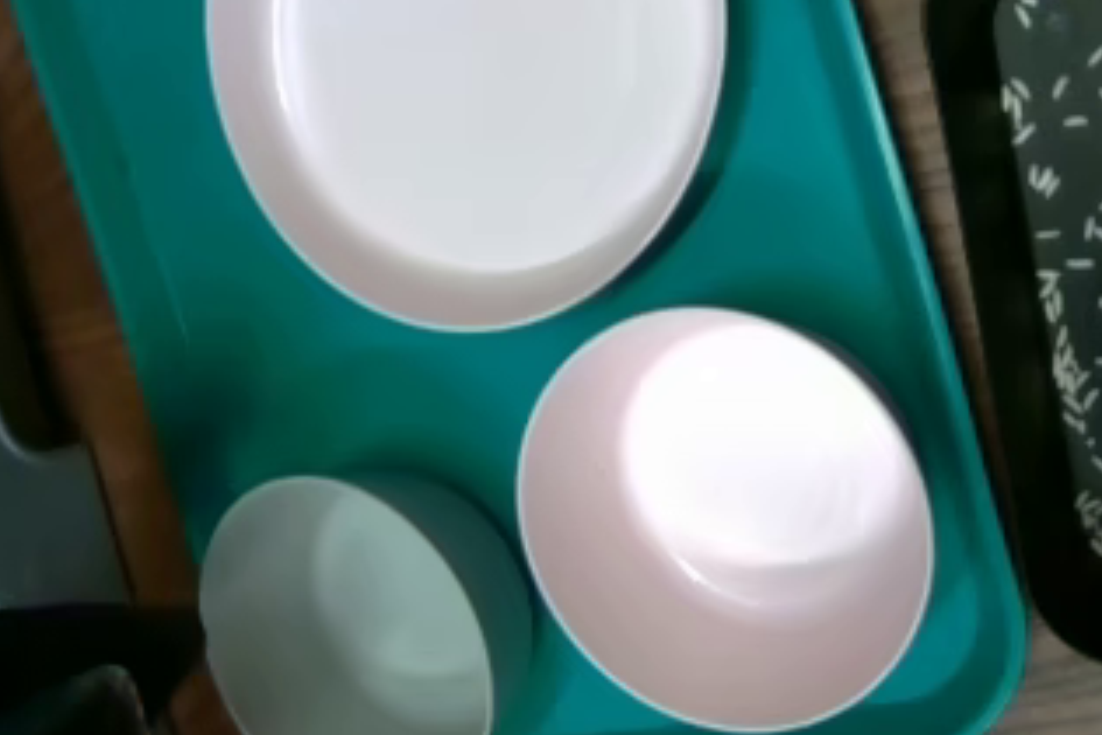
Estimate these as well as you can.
[request] Can you confirm whether the white bowl at (x=722, y=502) is narrower than 0.055m? Return a boolean.
[reply] false
[request] Holding the camera still, in which sideways direction must the white bowl at (x=722, y=502) be moved to be centred in the image?
[reply] left
